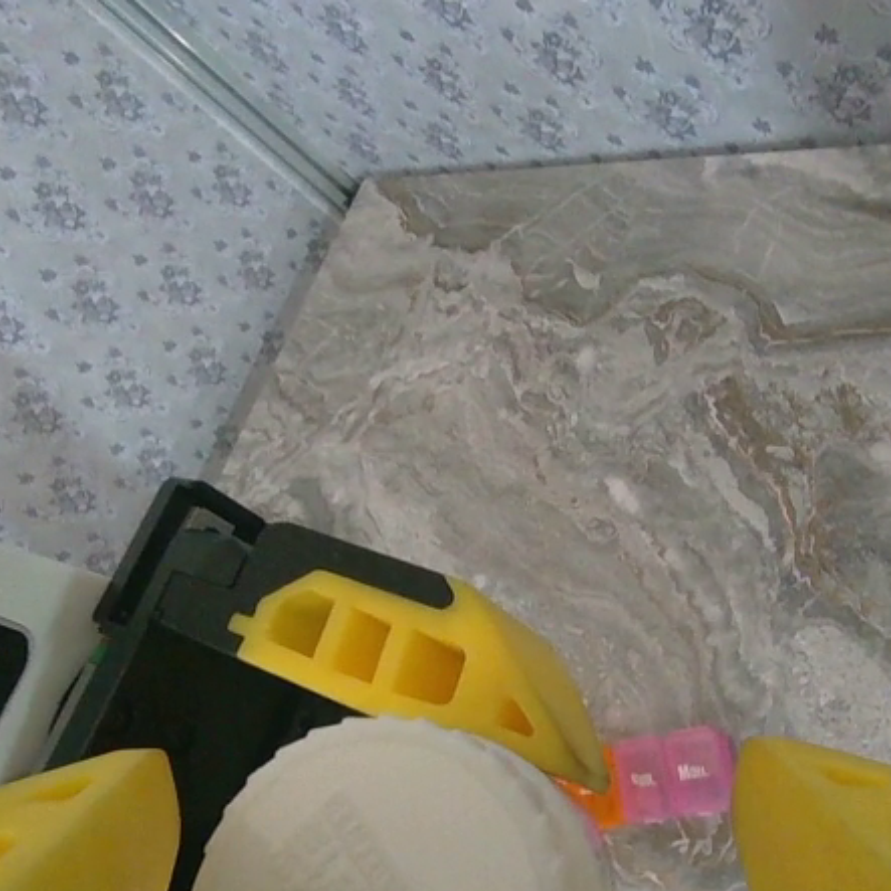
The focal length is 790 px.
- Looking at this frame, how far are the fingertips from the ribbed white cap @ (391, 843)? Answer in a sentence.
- Right now, the ribbed white cap @ (391, 843) is 15mm from the gripper tips.
